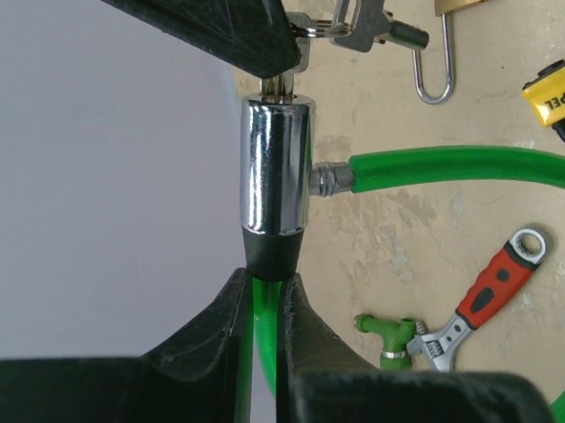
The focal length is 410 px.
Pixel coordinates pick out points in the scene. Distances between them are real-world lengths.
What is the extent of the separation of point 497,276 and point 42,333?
662mm

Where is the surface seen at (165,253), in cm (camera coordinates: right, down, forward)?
(-21.3, 7.7, 75.2)

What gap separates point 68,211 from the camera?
2.211 ft

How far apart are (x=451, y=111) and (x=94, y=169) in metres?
0.566

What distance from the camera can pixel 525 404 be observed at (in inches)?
1.23

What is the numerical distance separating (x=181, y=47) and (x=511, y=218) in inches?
25.33

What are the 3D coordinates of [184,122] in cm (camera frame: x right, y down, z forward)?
(-18.3, -16.7, 77.0)

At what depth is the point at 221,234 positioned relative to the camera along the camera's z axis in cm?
80.5

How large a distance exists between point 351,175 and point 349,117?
16.78 inches

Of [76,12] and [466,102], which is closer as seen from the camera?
[466,102]

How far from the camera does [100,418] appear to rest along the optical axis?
0.101 feet

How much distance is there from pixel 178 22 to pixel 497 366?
46.1 cm

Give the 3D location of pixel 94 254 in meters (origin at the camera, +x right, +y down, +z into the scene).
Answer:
(-0.317, 0.073, 0.693)

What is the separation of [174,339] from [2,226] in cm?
68.1

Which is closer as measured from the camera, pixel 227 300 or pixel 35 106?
pixel 227 300

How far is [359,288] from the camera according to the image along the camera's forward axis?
59.3cm

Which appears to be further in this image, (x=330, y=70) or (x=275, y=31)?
(x=330, y=70)

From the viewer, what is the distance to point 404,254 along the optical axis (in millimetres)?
503

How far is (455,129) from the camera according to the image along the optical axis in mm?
405

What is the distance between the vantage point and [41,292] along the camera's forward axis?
0.656m

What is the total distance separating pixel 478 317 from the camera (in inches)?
16.27

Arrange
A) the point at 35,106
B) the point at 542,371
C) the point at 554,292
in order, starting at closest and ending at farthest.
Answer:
the point at 554,292 → the point at 542,371 → the point at 35,106

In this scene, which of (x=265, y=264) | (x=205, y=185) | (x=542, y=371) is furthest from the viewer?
(x=205, y=185)
